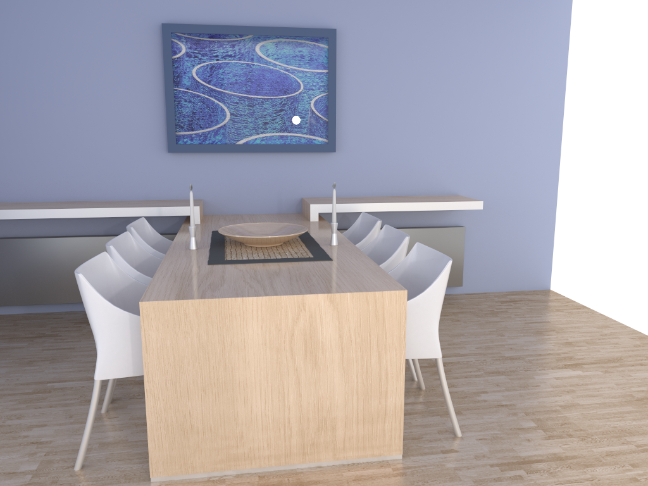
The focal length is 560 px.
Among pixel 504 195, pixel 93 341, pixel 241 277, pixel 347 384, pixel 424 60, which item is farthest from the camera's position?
pixel 504 195

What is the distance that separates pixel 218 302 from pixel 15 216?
2307 millimetres

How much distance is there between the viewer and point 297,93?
4190 mm

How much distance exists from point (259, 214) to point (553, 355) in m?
2.28

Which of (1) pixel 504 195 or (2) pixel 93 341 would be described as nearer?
(2) pixel 93 341

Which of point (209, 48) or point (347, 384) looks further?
point (209, 48)

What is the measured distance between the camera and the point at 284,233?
324cm

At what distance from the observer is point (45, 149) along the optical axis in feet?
13.3

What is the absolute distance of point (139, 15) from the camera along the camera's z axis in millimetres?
3982

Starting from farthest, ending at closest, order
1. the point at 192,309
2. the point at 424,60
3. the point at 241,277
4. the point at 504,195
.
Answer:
the point at 504,195
the point at 424,60
the point at 241,277
the point at 192,309

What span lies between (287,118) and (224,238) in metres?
1.33

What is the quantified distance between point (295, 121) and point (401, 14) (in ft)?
3.81

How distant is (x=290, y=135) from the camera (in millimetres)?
4240

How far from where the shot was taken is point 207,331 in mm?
2081

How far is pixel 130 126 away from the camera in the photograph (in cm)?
411

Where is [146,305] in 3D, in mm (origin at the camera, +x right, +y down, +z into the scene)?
(-641, 228, 2028)

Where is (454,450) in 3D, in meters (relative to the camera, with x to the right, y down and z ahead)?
(0.55, 0.88, 2.38)

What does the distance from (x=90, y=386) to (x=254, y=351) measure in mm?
1350

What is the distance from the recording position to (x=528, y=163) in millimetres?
4662

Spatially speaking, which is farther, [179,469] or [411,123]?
[411,123]

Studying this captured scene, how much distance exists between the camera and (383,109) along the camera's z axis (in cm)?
438

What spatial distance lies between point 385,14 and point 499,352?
2612 mm

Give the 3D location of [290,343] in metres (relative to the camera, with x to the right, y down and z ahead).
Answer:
(-0.13, 0.38, 2.14)
